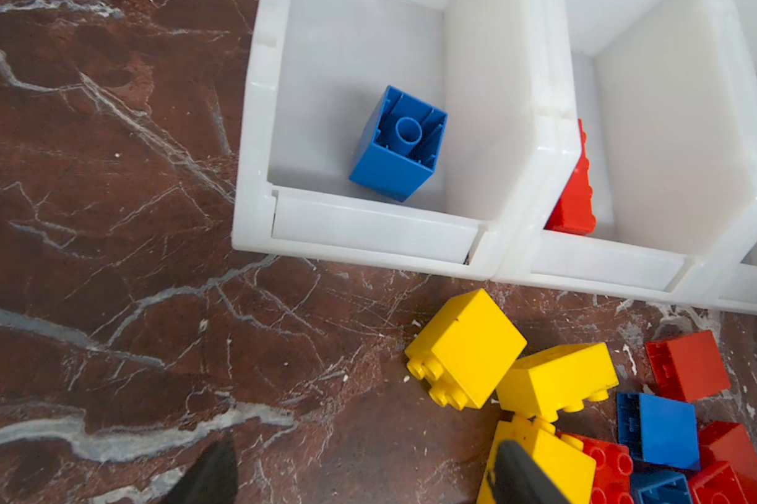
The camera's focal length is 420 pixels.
Select the object farther from the gripper's fingertips: the blue lego at <397, 150> or the yellow lego at <463, 351>.
Answer:
the blue lego
From the blue lego at <397, 150> to the red lego at <686, 359>: what is the 3D move in camera-relative left/right, up/down and forward/back? Measure in m.
Answer:
right 0.170 meters, down 0.105 meters and forward 0.046 meters
